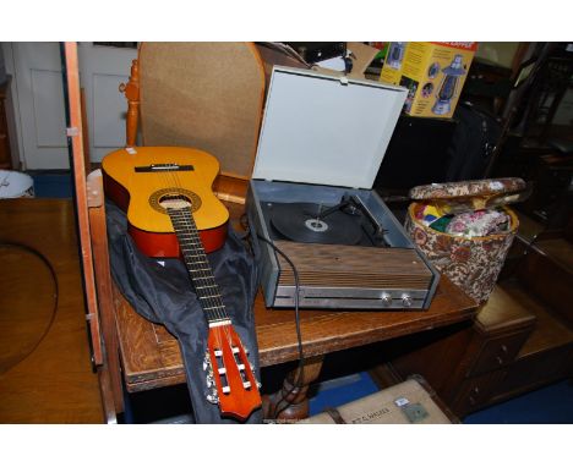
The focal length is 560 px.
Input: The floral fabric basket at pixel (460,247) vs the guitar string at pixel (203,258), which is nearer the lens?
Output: guitar string
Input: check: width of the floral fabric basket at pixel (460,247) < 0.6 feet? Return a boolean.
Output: false
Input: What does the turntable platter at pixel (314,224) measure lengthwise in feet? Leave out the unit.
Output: 0.8
